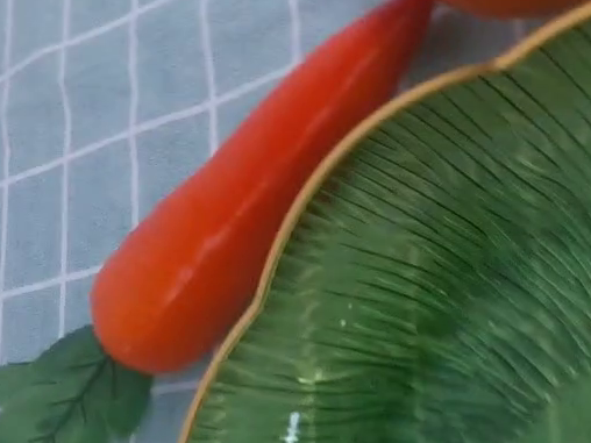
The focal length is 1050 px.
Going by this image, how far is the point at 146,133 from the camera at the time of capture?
1.389ft

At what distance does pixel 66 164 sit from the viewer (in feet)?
1.468

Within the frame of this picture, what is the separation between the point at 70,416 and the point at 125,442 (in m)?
0.036

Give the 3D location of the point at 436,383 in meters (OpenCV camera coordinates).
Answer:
(0.039, 0.044, 0.285)

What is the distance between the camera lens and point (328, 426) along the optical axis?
288 mm

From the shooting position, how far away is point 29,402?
1.198ft

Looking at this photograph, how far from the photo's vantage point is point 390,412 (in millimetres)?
289

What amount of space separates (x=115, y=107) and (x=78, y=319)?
0.088 meters

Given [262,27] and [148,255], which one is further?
[262,27]

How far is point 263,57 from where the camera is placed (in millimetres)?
386

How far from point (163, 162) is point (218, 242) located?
4.66 inches

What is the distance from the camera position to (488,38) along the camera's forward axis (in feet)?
0.995

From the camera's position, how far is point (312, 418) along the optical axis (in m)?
0.290

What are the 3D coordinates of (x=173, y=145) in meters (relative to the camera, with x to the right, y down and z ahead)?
(-0.047, -0.029, 0.410)

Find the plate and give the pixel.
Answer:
(418, 324)

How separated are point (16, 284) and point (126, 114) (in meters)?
0.087

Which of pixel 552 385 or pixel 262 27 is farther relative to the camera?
pixel 262 27
